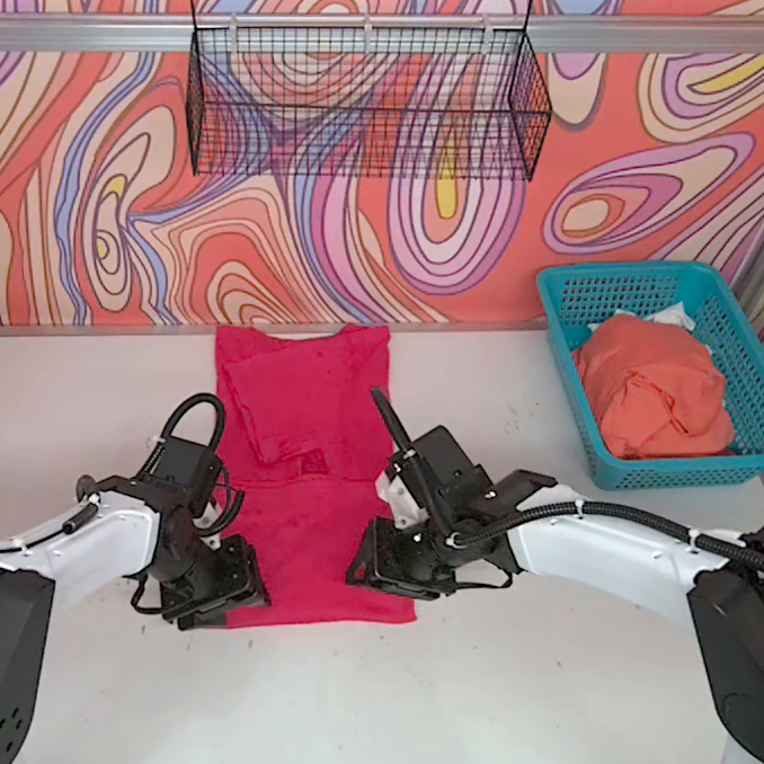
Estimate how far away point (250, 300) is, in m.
1.248
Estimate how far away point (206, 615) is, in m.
0.845
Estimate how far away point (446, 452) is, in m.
0.758
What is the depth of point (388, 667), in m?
0.912
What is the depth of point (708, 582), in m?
0.506
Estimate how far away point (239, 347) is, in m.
1.209
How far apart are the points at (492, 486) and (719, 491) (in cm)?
50.9
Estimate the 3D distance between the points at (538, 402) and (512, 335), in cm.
14.1
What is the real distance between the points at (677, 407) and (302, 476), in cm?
49.1
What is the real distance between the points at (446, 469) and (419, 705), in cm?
29.1
